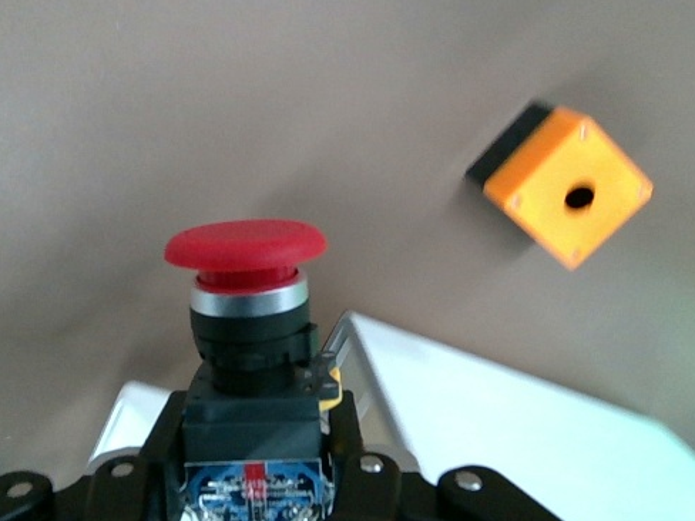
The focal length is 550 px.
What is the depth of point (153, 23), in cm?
34.2
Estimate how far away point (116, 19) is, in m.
0.338
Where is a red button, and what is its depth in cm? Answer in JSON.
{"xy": [245, 248], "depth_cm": 13.3}
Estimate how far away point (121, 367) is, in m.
0.442
